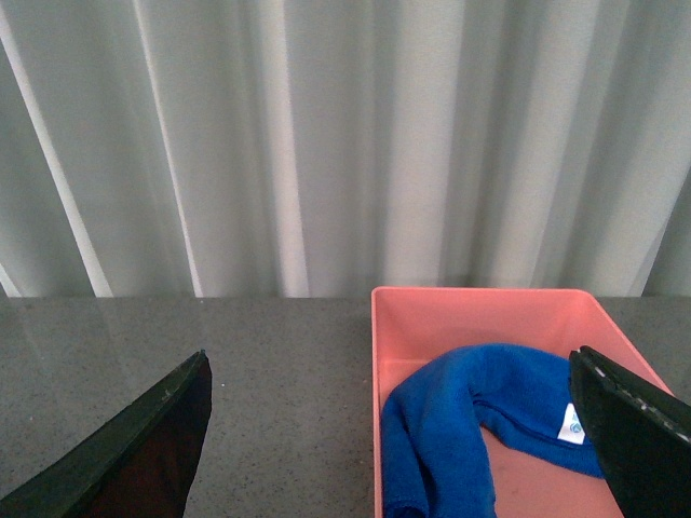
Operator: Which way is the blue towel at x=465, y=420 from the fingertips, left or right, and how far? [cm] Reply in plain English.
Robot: 9.2 cm right, more or less.
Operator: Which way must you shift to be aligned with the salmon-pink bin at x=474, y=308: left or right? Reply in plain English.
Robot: Going by the photo, right.
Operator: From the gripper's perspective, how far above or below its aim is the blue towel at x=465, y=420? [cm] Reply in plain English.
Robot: Approximately 22.4 cm down.
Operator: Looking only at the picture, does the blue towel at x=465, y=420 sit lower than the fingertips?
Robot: Yes.
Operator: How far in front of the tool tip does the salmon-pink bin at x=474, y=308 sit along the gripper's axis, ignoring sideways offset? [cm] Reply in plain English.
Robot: Approx. 33.4 cm.
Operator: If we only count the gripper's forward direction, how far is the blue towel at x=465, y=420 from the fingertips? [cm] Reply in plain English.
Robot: That'd be 17.1 cm.
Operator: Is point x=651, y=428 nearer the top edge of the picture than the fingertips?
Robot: No.
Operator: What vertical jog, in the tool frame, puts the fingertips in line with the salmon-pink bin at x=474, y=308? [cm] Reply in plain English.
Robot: Move the gripper 22.6 cm down.
